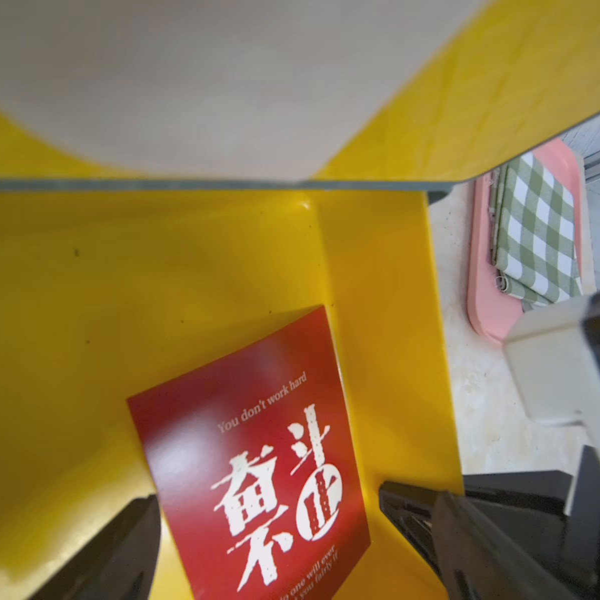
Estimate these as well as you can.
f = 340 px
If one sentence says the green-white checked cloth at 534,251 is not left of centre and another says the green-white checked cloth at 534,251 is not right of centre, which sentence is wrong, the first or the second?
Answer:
the second
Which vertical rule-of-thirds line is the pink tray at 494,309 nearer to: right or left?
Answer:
right
